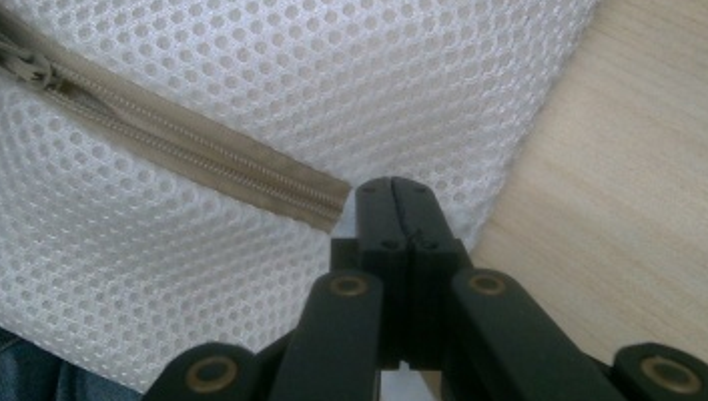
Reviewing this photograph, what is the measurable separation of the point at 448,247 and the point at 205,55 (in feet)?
0.276

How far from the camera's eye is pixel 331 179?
0.352ft

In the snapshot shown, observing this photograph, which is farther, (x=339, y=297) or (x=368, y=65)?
(x=368, y=65)

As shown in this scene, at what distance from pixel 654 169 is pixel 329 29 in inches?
3.35

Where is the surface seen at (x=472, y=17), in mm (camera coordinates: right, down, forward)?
(30, -46, 108)

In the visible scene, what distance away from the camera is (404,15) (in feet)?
0.357

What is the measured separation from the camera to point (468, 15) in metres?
0.108

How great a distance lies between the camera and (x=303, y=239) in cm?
10.7

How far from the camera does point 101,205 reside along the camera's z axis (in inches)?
4.70

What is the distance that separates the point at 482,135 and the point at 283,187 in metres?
0.053

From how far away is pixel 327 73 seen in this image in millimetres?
112

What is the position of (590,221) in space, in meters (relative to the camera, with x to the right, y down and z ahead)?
(0.056, 0.005, 0.104)

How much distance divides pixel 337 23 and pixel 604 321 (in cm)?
9.8

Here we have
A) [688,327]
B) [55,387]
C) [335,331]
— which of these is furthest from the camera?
[55,387]

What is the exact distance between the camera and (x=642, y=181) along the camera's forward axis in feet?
0.333

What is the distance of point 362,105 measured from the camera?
11.3 cm

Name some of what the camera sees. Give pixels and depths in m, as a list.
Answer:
- beige zipper (177, 143): 0.117 m
